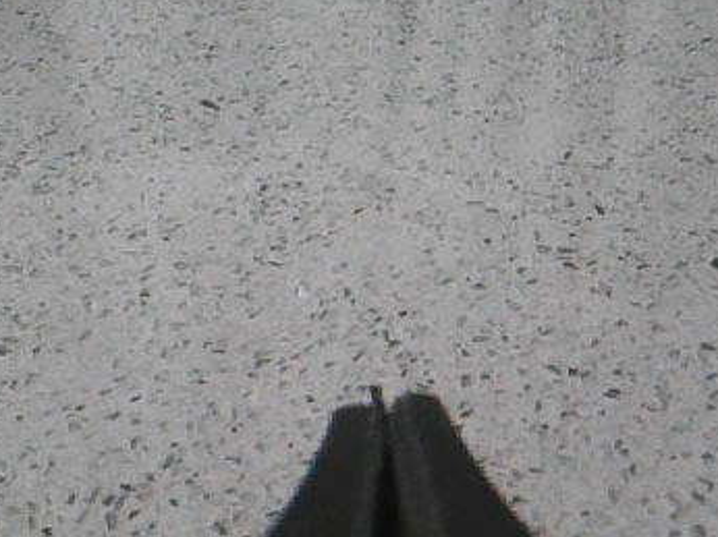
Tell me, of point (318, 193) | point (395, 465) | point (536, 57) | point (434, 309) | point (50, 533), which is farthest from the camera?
point (536, 57)

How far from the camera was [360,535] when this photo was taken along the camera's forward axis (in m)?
0.086

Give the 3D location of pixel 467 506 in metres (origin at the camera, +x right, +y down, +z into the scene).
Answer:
(0.009, 0.021, 0.089)

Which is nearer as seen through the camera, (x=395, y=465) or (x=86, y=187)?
(x=395, y=465)

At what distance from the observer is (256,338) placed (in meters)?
0.191

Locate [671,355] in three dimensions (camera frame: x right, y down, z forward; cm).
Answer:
(5.7, 1.6, 18.4)

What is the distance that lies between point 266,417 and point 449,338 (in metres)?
0.037

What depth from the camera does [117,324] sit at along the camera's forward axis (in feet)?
0.639

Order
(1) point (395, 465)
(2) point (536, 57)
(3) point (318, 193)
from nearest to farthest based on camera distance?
(1) point (395, 465) → (3) point (318, 193) → (2) point (536, 57)

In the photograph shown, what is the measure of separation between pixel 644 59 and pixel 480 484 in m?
0.201

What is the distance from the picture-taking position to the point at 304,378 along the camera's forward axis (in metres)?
0.183

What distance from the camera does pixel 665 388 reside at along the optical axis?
17.8 centimetres

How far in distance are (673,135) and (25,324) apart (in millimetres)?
150

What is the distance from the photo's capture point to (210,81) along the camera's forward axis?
10.40 inches

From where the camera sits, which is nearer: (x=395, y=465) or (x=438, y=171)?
(x=395, y=465)

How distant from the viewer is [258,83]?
263 millimetres

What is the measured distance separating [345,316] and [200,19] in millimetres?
133

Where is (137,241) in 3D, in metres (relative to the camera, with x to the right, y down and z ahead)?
(-0.046, -0.006, 0.214)

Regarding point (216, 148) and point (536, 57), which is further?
point (536, 57)

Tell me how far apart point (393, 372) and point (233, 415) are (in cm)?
2.9

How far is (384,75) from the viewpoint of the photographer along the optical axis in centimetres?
26.4

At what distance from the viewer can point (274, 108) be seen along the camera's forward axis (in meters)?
0.253
